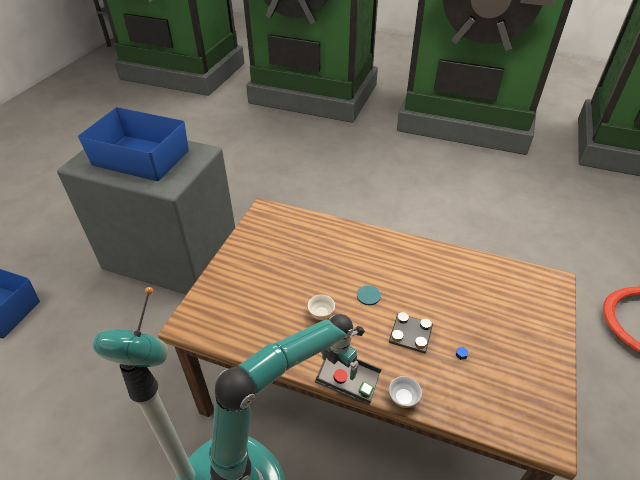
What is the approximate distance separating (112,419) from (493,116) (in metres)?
3.724

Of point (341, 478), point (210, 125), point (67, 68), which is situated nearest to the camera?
point (341, 478)

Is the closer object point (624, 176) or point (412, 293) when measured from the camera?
point (412, 293)

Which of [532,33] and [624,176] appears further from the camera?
[624,176]

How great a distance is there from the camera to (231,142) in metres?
4.582

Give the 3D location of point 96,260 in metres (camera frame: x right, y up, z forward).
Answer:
(-1.588, -0.146, 3.496)

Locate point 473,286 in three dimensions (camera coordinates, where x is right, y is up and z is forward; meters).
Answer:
(0.721, -0.219, 2.313)

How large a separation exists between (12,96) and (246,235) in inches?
164.55

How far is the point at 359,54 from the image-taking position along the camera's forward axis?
4.669m

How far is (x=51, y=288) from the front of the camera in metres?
3.311

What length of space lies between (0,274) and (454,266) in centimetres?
283.7

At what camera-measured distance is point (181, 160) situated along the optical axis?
9.530ft

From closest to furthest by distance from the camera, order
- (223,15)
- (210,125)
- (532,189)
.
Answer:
(532,189), (210,125), (223,15)

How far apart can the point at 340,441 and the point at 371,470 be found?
8.24 inches

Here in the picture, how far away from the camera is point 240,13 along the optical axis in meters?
6.961

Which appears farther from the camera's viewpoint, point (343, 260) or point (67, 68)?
point (67, 68)

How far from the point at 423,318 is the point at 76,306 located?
2.284m

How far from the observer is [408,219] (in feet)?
12.456

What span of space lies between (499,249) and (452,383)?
1.852 m

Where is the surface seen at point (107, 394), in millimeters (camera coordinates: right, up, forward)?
(-1188, -864, 2751)

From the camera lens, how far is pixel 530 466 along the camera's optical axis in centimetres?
176.4

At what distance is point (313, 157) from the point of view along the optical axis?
4.401m

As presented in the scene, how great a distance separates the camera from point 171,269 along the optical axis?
3.105m
